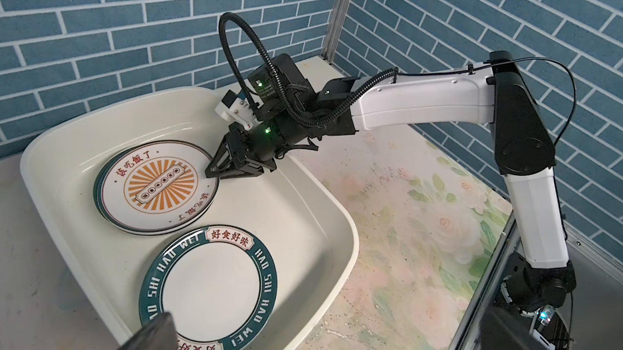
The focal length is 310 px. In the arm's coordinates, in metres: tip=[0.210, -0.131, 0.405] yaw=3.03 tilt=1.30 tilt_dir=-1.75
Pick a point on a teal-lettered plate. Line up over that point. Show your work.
Teal-lettered plate: pixel (211, 278)
Spot straight below the gripper: below the picture
Error right in the picture ≈ -0.074 m
Error up in the picture ≈ 0.175 m
Picture right, in the arm's axes = (cos(yaw), sin(yaw)) = (cos(3.03), sin(3.03)) = (-0.994, 0.111)
Picture up, in the arm's axes = (-sin(yaw), cos(yaw)) = (-0.111, -0.994)
Move = error right * picture right + error up * picture up = -0.074 * (-0.994, 0.111) + 0.175 * (-0.111, -0.994) = (0.054, -0.182) m
Target = tip + move = (0.210, -0.131) + (0.054, -0.182) = (0.264, -0.313) m
Length of the move = sqrt(0.054^2 + (-0.182)^2) = 0.190 m
Lined up before moving (within 0.02 m)? 0.190 >= 0.02, so no
